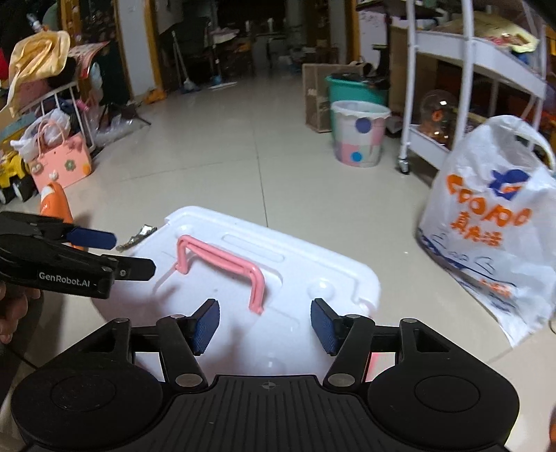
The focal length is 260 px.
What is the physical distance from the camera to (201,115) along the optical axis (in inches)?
57.29

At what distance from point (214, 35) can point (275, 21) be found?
191.6 cm

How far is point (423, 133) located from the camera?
597 mm

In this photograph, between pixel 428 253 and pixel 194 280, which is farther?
pixel 428 253

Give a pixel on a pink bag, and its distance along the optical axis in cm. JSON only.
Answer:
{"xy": [62, 159], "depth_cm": 86.1}

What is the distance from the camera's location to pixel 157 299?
239 millimetres

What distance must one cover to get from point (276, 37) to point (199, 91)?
8.805ft

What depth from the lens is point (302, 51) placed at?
3.390 m

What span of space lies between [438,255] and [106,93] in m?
3.391

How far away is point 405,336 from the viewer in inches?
2.92

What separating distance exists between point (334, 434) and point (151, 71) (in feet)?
10.956

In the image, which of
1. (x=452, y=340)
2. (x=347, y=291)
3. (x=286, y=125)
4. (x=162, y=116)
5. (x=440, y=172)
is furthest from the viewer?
(x=162, y=116)

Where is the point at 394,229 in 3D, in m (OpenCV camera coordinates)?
(0.287, -0.034, 0.534)

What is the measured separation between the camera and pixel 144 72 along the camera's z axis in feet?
7.520

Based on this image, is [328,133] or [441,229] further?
[328,133]

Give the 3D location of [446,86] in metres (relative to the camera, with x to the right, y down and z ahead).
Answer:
(0.804, -0.710, 0.796)

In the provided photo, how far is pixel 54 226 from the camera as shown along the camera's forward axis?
0.600ft

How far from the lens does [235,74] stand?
3.250m
